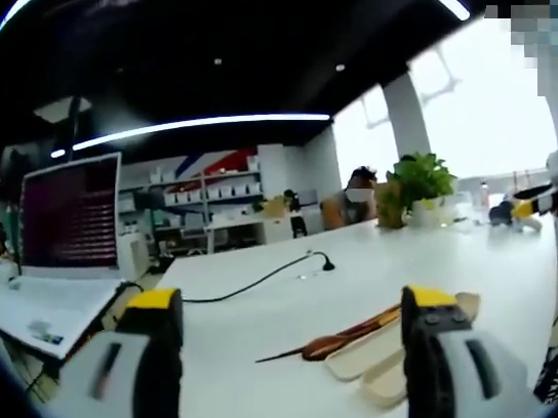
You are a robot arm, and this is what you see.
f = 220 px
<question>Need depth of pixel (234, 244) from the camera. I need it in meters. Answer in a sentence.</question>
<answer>The estimated depth of pixel (234, 244) from the camera is 3.84 m.</answer>
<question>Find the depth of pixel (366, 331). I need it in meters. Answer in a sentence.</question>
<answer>Pixel (366, 331) has a depth from the camera of 0.28 m.</answer>
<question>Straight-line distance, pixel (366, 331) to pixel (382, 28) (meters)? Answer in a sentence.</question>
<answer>The segment joining pixel (366, 331) and pixel (382, 28) has a length of 2.99 m.</answer>
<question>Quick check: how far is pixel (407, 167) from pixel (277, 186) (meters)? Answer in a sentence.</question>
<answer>Measured in 3D, the distance from pixel (407, 167) to pixel (277, 186) is 4.60 m.</answer>
